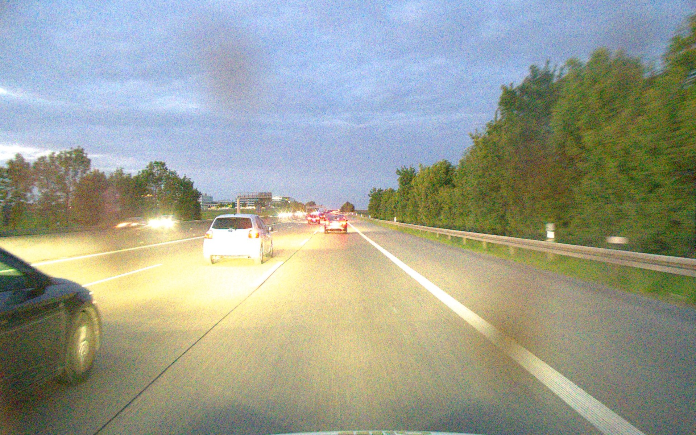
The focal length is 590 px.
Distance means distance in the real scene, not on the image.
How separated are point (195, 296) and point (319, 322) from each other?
3569mm

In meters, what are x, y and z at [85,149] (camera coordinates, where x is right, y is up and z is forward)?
(-33.49, 7.66, 72.90)

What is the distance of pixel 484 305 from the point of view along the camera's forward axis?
400 inches

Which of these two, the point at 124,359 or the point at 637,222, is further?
the point at 637,222

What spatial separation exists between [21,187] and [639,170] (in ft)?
215

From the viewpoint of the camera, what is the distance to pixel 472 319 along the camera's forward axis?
8726 mm

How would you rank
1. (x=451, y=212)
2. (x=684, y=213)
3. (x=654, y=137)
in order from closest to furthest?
(x=684, y=213) → (x=654, y=137) → (x=451, y=212)

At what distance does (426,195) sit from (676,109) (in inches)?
1571

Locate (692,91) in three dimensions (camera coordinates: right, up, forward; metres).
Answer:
(10.07, 3.46, 17.36)

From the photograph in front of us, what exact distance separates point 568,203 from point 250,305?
17947mm

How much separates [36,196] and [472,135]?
5139cm

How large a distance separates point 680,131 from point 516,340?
12.4 meters

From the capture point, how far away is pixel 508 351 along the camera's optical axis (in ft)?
22.0

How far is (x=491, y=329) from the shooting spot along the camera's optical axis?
7.99m

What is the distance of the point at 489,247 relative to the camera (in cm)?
2563

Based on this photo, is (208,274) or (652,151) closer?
(208,274)

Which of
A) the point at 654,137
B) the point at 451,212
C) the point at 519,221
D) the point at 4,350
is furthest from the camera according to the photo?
the point at 451,212

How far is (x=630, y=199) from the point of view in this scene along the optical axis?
761 inches

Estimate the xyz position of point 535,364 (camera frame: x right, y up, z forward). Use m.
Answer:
(1.92, -1.50, 6.15)

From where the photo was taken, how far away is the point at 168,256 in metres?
21.8

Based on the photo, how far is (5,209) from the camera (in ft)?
193

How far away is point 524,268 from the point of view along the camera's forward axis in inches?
678

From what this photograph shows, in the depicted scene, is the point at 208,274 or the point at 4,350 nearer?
the point at 4,350
